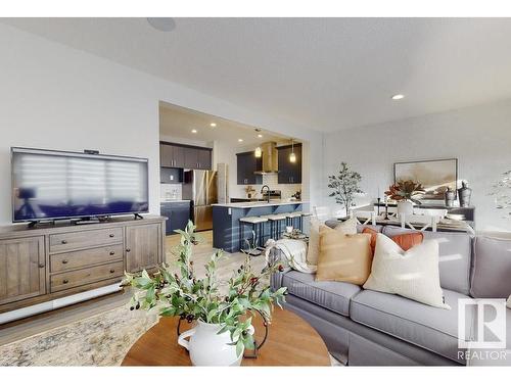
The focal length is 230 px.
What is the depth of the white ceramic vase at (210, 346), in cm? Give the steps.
Endpoints: (177, 341), (234, 341)
True size ≈ 22.8 cm
Size in the image = 234 - 177 = 57 px
Depth = focal length · true size / size in the image = 230 · 22.8 / 57 = 92.0 cm
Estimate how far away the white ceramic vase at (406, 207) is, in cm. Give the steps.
Endpoints: (397, 207), (413, 207)
True size ≈ 22.4 cm
Size in the image = 413 - 397 = 16 px
Depth = focal length · true size / size in the image = 230 · 22.4 / 16 = 322.0 cm
